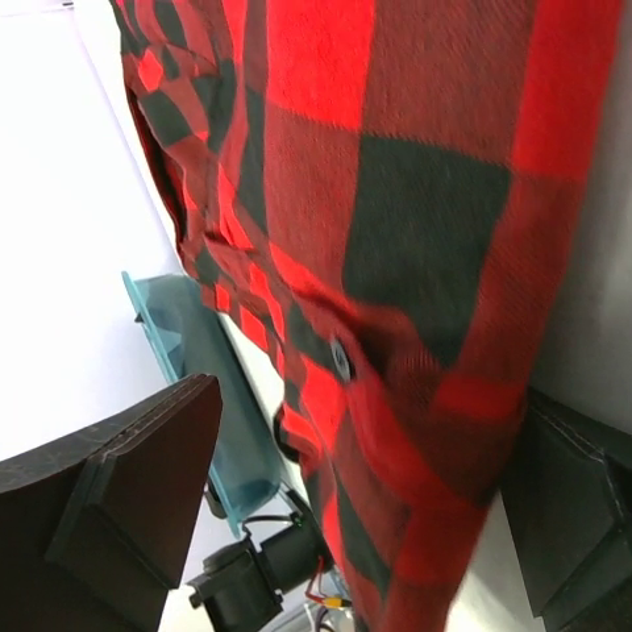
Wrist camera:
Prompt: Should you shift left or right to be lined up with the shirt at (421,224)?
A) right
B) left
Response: A

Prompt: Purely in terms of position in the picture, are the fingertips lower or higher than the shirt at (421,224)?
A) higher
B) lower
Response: B

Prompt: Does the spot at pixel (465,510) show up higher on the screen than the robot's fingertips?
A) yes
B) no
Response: B

